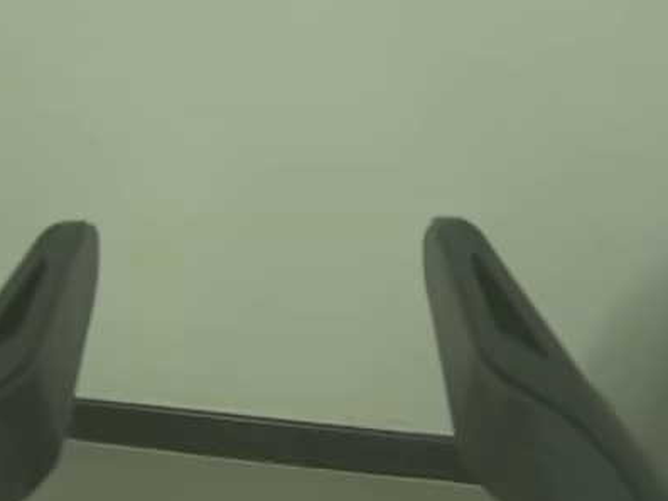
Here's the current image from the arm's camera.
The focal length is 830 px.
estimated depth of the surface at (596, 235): 55.3cm
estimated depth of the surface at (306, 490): 69.4cm
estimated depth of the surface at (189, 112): 55.4cm
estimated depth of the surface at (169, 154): 57.5cm
